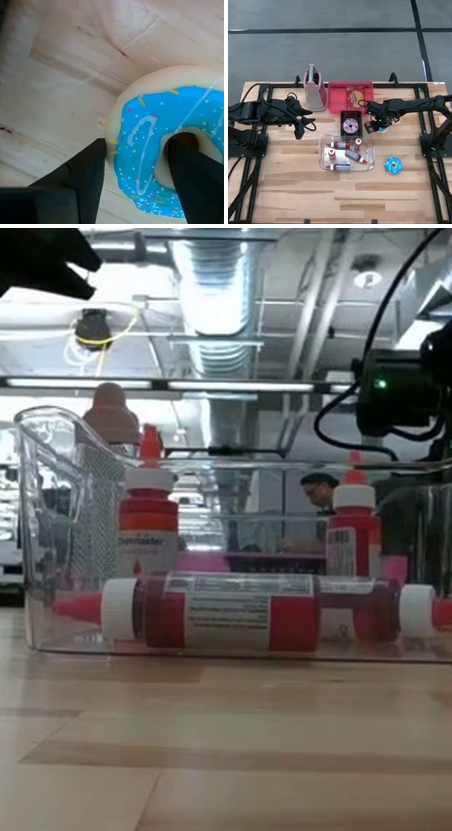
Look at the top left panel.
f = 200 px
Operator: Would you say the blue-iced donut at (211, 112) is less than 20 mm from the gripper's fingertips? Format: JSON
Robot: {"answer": false}
